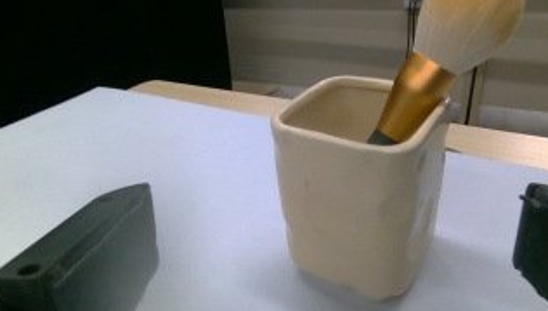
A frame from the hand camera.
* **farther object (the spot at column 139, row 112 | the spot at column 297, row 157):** spot at column 139, row 112
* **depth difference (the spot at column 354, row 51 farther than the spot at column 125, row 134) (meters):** 1.006
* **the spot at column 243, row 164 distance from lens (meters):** 0.377
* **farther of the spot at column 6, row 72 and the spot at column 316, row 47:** spot at column 316, row 47
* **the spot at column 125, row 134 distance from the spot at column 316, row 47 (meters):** 1.212
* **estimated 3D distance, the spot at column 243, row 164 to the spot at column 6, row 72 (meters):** 0.937
